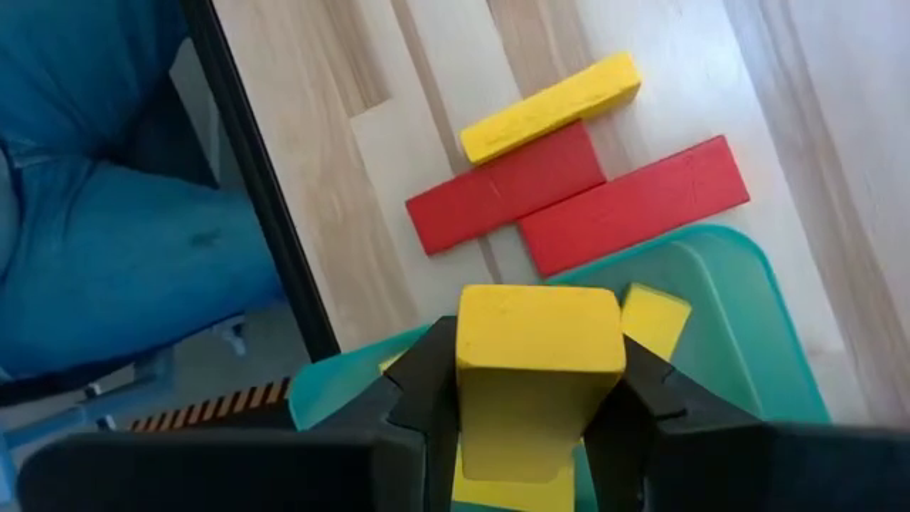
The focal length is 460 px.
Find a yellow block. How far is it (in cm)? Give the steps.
Location: (602, 87)
Edge pixels: (467, 154), (636, 70)
Size in the image = sqrt((636 - 467)^2 + (154 - 70)^2) = 189 px
Physical size: about 7.4 cm
Distance = focal length * physical size / size in the image = 460 * 7.4 / 189 = 18.0 cm
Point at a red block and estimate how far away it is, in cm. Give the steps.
Location: (687, 187)
Edge pixels: (530, 249), (736, 167)
Size in the image = sqrt((736 - 530)^2 + (249 - 167)^2) = 222 px
Physical size: about 8.8 cm
Distance = focal length * physical size / size in the image = 460 * 8.8 / 222 = 18.2 cm
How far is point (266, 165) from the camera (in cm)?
26.0
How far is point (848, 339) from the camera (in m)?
0.189
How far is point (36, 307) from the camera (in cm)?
61.3
